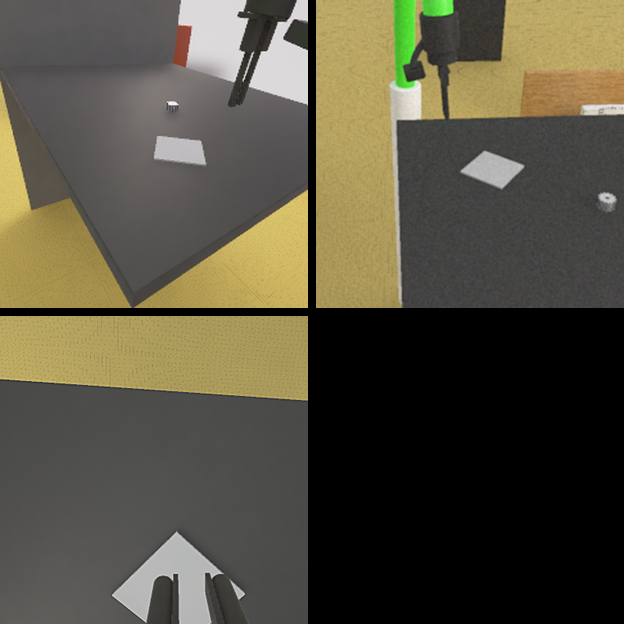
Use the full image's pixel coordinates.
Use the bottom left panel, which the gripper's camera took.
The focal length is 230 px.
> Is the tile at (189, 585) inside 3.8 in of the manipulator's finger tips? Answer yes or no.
No
